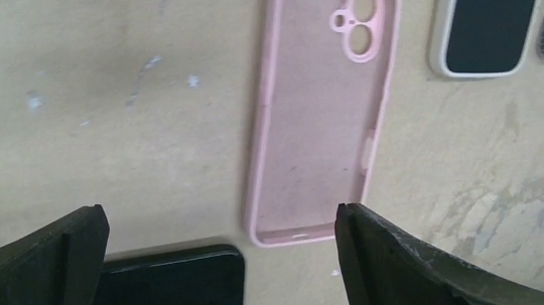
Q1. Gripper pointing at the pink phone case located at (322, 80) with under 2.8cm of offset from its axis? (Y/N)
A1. N

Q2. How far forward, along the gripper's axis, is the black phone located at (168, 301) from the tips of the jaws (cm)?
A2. 1.2cm

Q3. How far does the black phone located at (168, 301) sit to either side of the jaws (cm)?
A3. Left: 3.4cm

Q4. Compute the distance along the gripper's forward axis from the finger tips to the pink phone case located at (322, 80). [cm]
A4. 10.3cm

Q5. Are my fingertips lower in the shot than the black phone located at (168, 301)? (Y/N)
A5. N

